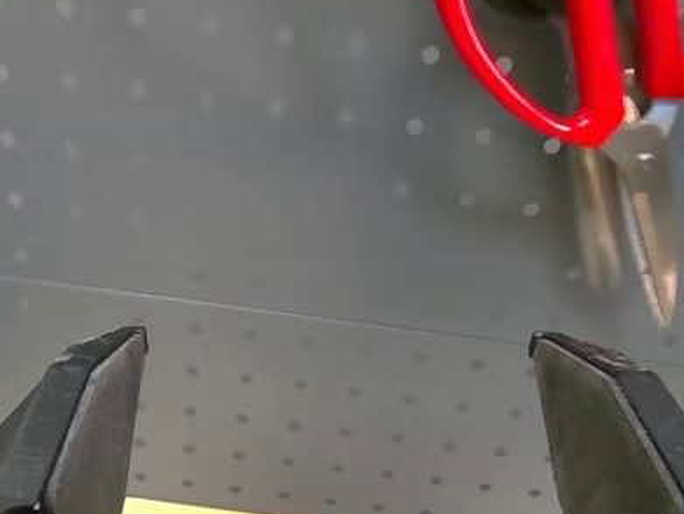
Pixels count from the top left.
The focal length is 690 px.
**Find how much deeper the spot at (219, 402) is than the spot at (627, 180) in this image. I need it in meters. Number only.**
0.075

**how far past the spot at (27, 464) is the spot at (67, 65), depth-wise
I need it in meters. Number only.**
0.156

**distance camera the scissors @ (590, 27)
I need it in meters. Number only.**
0.188

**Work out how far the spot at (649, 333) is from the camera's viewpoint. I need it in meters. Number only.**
0.289

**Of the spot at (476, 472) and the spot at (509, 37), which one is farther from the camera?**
spot at (476, 472)

